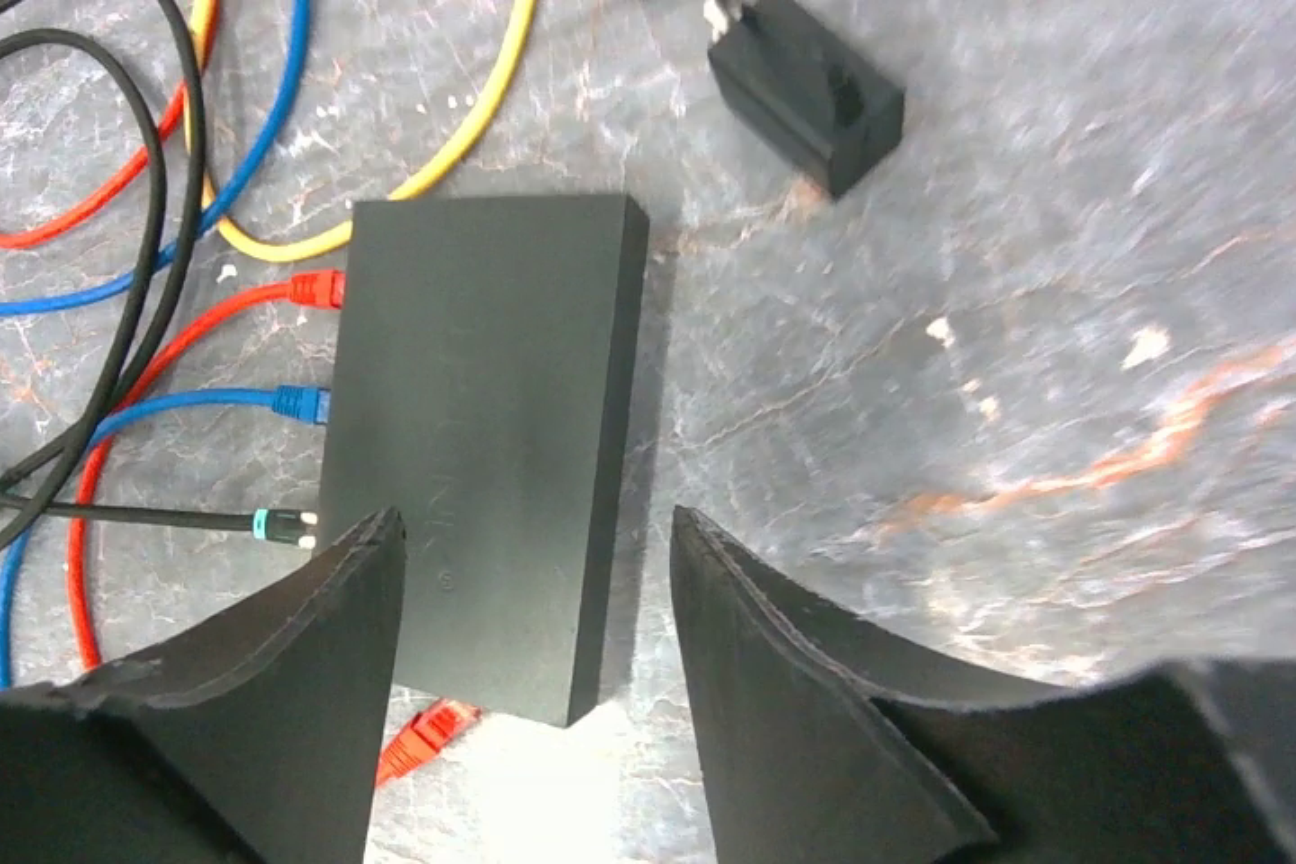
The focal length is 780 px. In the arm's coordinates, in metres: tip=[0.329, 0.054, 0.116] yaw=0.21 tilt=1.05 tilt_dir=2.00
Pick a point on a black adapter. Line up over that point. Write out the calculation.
Black adapter: pixel (809, 81)
Going straight down, the gripper lands at: (660, 527)
Gap right in the picture ~ 0.052 m
Gap up in the picture ~ 0.114 m
Picture right, in the arm's axes = (cos(yaw), sin(yaw)) = (cos(0.21), sin(0.21)) = (0.978, 0.208)
Picture up, in the arm's axes = (-sin(yaw), cos(yaw)) = (-0.208, 0.978)
Move = gap right * picture right + gap up * picture up = 0.052 * (0.978, 0.208) + 0.114 * (-0.208, 0.978) = (0.027, 0.122) m
Target = tip + move = (0.329, 0.054) + (0.027, 0.122) = (0.356, 0.176) m
Length of the move = sqrt(0.027**2 + 0.122**2) = 0.125 m
Already lined up (within 0.02 m)? 0.125 >= 0.02, so no
